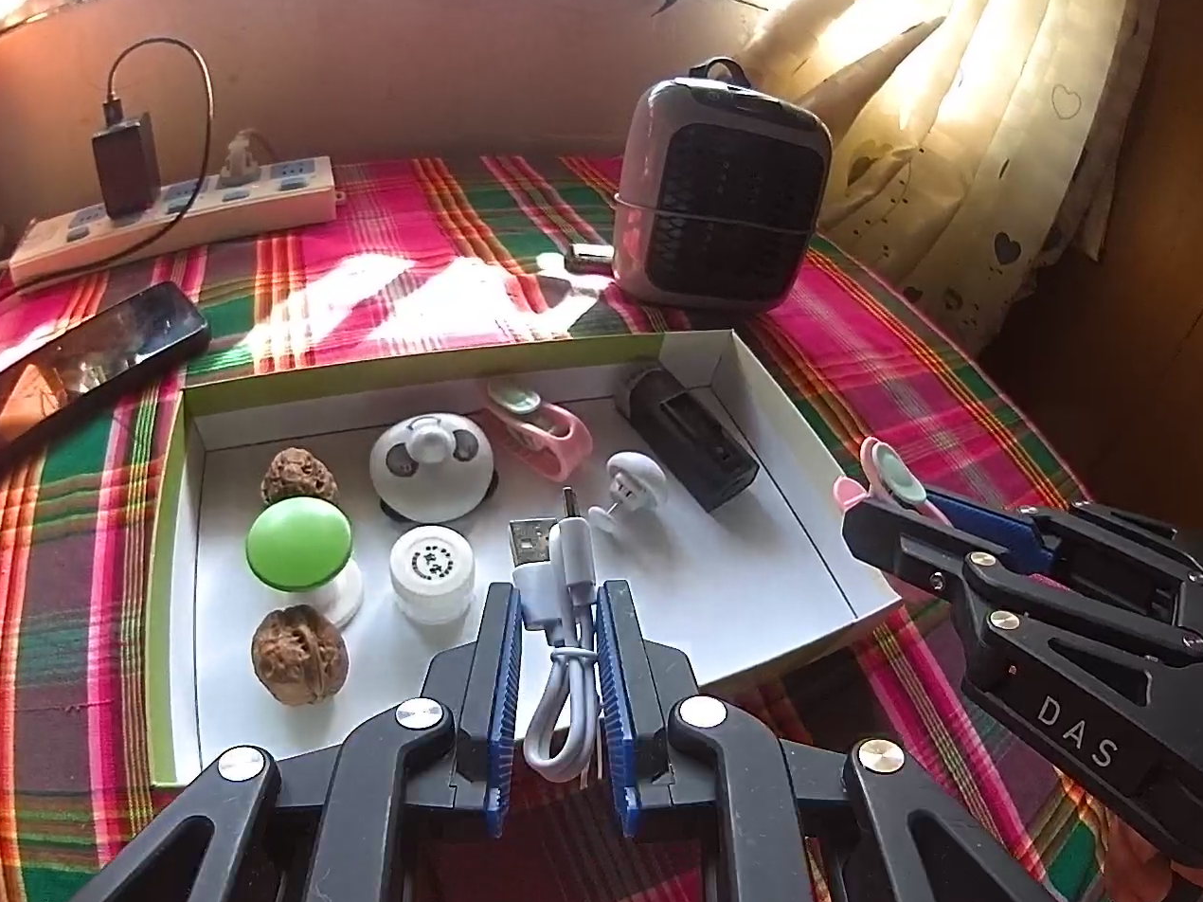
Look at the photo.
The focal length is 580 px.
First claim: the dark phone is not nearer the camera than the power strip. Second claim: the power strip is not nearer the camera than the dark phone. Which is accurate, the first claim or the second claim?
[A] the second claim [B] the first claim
[A]
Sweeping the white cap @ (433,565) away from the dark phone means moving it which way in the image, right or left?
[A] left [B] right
[B]
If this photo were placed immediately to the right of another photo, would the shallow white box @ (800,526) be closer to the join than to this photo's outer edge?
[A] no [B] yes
[A]
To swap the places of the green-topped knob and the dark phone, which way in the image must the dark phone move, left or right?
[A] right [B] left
[A]
